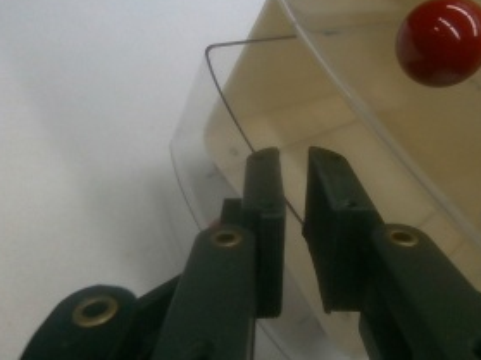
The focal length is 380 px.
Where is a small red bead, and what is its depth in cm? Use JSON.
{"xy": [447, 31], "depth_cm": 7.0}
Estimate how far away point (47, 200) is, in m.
0.161
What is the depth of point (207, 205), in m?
0.192
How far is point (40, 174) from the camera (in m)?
0.166
